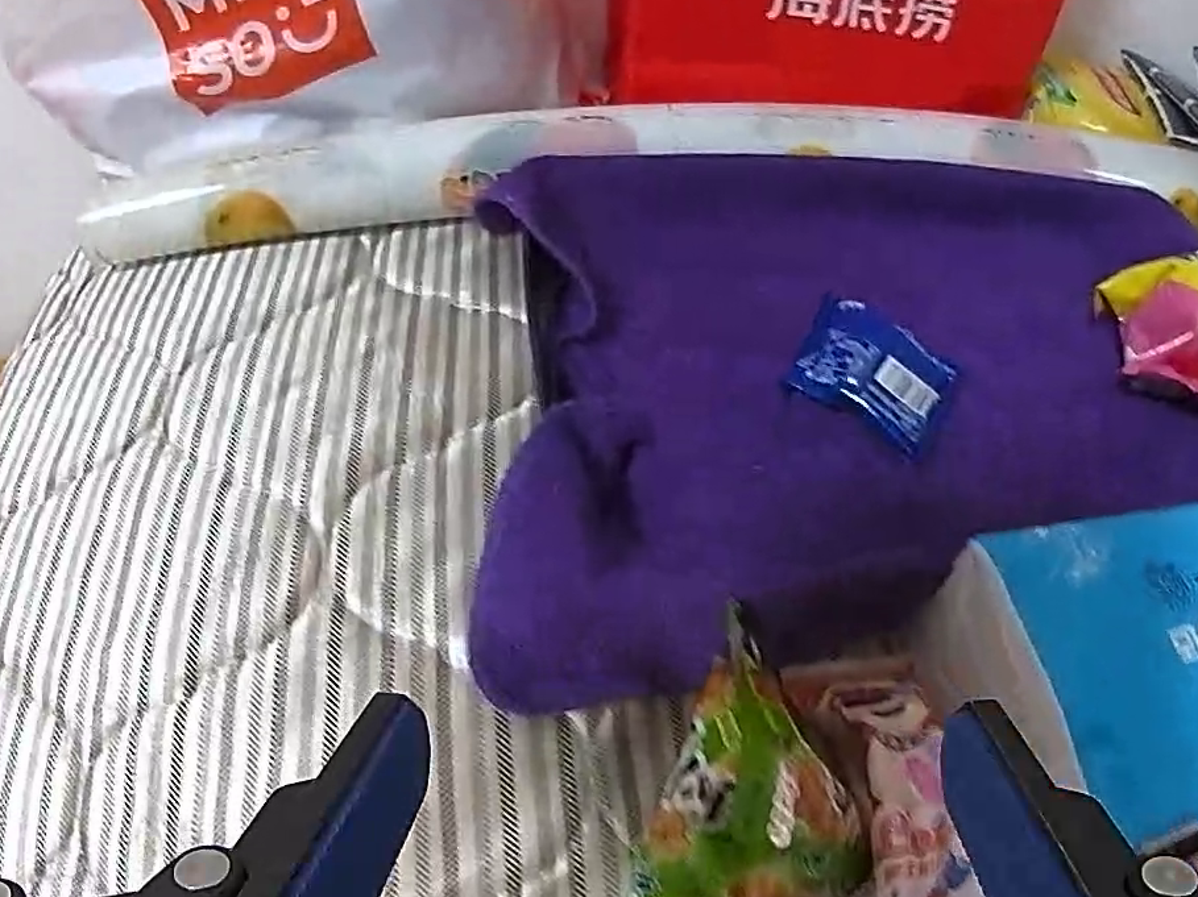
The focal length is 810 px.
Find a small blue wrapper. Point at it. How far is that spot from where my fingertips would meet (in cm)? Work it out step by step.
Where the fingertips would meet: pixel (683, 705), depth ≈ 13.1 cm
Small blue wrapper: pixel (867, 376), depth ≈ 26.9 cm
Forward = object depth - fingertip depth = 26.9 - 13.1 = 13.8 cm
Right of the fingertips ≈ 6.3 cm
Down from the fingertips ≈ -7.5 cm
Distance = sqrt(forward^2 + right^2 + down^2) = sqrt(13.8^2 + 6.3^2 + (-7.5)^2) = 16.9 cm
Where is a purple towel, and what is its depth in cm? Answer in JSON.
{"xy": [801, 441], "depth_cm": 26.8}
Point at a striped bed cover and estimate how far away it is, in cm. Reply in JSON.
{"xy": [169, 520], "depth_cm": 23.0}
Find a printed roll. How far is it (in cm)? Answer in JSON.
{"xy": [353, 185], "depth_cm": 30.1}
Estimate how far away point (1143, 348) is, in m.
0.285
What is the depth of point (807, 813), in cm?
14.2
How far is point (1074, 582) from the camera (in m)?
0.178
